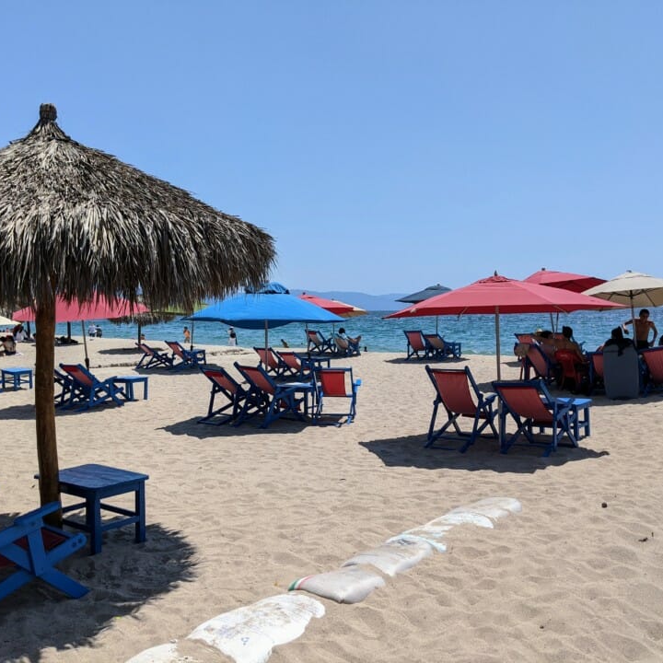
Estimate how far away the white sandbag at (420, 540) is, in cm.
374.4
